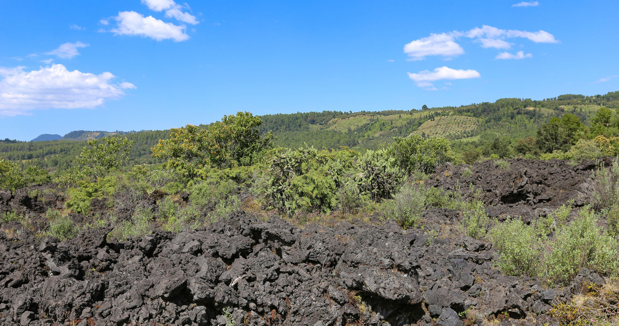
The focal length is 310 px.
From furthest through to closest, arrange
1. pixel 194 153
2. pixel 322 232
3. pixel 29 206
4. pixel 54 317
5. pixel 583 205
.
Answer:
1. pixel 194 153
2. pixel 29 206
3. pixel 583 205
4. pixel 322 232
5. pixel 54 317

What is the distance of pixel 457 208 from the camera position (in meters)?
9.66

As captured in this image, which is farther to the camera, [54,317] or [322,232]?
[322,232]

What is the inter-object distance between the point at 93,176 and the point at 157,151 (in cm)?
498

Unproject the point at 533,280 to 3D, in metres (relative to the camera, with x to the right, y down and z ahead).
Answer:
(3.66, 1.92, 5.15)

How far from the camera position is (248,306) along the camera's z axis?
4.42 metres

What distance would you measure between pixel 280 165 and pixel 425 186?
5913 millimetres

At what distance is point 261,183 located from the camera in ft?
36.1

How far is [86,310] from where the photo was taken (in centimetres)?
404

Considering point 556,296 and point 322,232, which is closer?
point 556,296

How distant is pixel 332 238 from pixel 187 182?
465 inches

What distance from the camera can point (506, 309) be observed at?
15.4ft

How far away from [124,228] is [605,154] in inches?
1426

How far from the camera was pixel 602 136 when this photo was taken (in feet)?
109

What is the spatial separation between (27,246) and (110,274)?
2.14 meters

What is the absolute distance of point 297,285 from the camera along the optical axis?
480 cm

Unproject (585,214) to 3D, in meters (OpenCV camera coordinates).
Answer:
(6.13, 1.13, 6.99)

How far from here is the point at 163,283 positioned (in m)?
4.19

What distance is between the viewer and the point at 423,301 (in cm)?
487

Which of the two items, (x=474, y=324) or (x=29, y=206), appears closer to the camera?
(x=474, y=324)

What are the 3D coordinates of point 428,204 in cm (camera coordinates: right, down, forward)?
(379, 132, 1003)

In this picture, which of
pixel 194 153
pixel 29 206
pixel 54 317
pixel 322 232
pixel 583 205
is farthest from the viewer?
pixel 194 153

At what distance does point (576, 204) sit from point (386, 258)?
7.77m
